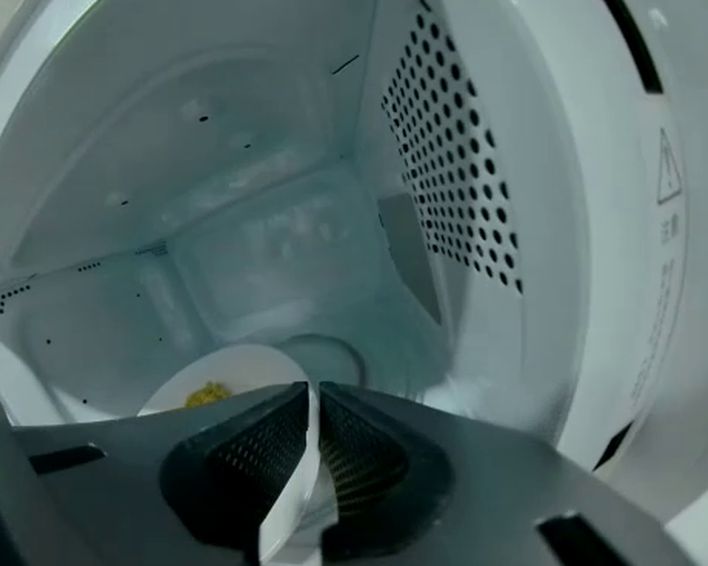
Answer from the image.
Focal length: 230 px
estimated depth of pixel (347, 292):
30.6 cm
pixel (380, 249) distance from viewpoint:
27.1 cm
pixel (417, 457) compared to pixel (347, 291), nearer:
pixel (417, 457)
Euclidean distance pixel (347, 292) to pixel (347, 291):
0.2 cm
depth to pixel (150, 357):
21.4 cm
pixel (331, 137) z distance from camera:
16.9 cm
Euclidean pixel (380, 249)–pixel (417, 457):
23.2 cm
